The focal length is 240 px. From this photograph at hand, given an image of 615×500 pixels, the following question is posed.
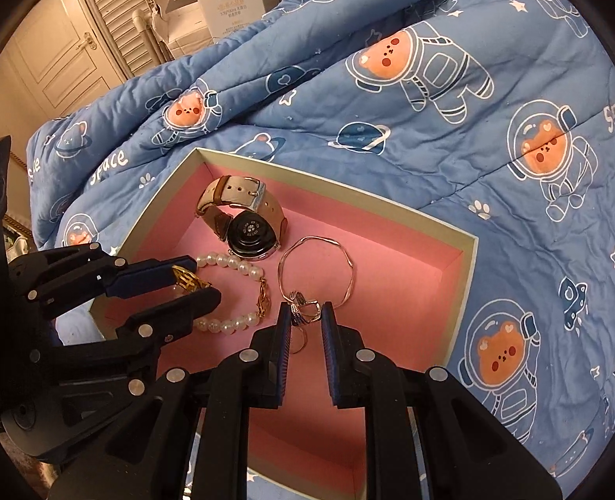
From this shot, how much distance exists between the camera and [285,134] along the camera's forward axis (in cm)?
20.4

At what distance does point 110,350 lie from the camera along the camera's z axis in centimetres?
6.6

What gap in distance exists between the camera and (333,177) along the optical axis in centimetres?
18.1

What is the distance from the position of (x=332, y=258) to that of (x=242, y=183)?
0.07m

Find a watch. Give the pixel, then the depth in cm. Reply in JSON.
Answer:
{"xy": [246, 225], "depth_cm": 16.5}

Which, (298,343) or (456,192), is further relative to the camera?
(456,192)

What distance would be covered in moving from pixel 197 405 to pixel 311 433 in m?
0.09

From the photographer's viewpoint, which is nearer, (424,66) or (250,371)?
(250,371)

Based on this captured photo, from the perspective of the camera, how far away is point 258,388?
0.218ft

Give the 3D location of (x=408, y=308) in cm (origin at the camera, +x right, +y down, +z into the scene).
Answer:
(6.3, 3.7, 13.8)

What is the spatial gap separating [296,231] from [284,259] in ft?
0.07

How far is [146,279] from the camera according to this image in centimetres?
11.4

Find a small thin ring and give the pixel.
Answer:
(301,342)

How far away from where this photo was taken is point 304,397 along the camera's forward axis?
0.12 m

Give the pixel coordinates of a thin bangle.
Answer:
(317,268)

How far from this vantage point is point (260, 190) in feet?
0.41

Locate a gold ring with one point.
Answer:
(188, 279)

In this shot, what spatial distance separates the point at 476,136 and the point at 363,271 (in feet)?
0.46

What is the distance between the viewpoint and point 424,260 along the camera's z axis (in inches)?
5.73

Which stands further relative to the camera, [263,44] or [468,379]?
[263,44]

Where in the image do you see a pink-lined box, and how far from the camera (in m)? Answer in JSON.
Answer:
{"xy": [468, 264], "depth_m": 0.100}

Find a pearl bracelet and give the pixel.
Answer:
(227,264)

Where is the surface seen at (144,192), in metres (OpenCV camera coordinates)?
(-0.164, -0.057, 0.198)
